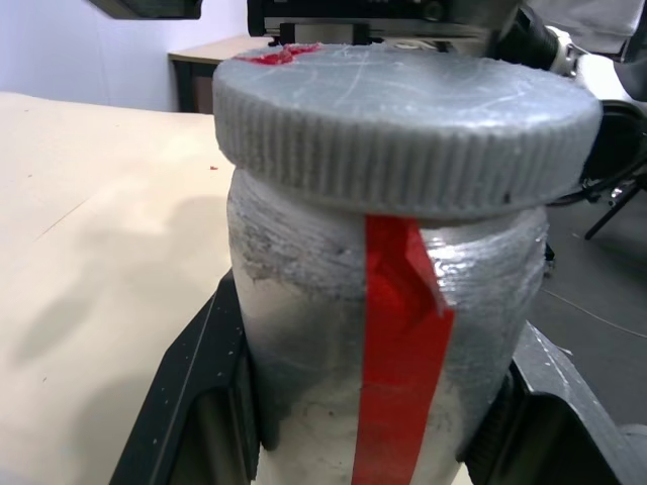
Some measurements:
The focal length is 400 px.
| sensor-to-point (565, 36) distance (m) | 0.274 |
| distance from camera to point (35, 333) (m) | 0.249 |
| line length point (152, 266) to point (35, 333) (m) | 0.089 |
| deeper object, point (254, 419) vs point (546, 47) | point (546, 47) |
| distance to point (152, 266) minus distance to point (517, 365) (m) | 0.252 |
| Euclidean distance point (565, 36) to point (254, 419) (m) | 0.324 |
| measured depth of point (639, 149) (m) | 0.273 |
